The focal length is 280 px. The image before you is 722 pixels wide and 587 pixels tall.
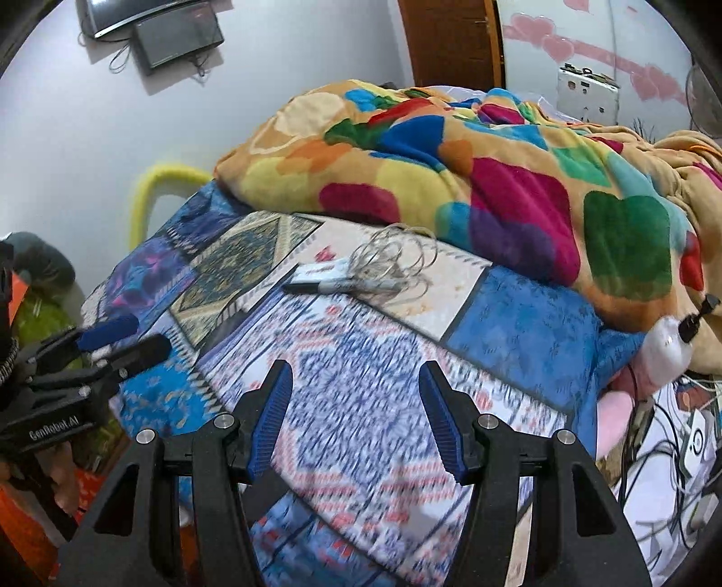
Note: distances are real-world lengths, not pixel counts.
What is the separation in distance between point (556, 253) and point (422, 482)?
263 mm

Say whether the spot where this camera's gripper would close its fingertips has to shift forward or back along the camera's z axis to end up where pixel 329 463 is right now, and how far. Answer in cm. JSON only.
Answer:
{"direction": "forward", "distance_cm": 5.6}

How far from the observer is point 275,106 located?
4.056 feet

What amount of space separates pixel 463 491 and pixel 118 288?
22.99 inches

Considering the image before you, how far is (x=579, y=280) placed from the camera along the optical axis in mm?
234

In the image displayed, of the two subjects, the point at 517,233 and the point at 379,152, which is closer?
the point at 517,233

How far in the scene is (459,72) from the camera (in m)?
1.693

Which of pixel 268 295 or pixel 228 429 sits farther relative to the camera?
pixel 268 295

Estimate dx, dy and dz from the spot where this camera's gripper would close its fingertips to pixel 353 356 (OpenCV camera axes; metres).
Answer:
(-0.001, 0.014, 0.109)

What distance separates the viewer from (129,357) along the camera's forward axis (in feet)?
0.374

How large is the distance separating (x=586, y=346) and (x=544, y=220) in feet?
0.496

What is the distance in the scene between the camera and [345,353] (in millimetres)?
243

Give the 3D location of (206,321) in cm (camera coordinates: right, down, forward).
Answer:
(-18.0, 2.8, 31.1)

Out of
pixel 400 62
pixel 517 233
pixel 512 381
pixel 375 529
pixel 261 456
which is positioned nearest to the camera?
pixel 261 456

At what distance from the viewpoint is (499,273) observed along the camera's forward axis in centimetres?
25.5

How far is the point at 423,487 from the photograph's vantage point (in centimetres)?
15.9

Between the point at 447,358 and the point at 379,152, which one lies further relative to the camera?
the point at 379,152

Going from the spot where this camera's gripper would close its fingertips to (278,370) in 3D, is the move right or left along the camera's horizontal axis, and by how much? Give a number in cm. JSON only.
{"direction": "left", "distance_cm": 3.1}

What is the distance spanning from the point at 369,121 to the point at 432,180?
0.302m

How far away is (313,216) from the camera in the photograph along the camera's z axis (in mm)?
391

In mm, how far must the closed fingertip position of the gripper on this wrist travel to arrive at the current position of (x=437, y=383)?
45

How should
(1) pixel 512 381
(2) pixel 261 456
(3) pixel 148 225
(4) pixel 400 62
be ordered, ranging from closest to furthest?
1. (2) pixel 261 456
2. (1) pixel 512 381
3. (3) pixel 148 225
4. (4) pixel 400 62

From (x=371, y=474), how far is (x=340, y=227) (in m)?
0.287

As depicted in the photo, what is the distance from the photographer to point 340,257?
0.318m

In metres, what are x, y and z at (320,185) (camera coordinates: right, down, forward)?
(-0.051, -0.177, 0.409)

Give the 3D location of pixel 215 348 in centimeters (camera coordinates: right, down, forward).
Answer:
(-15.3, 5.5, 28.0)
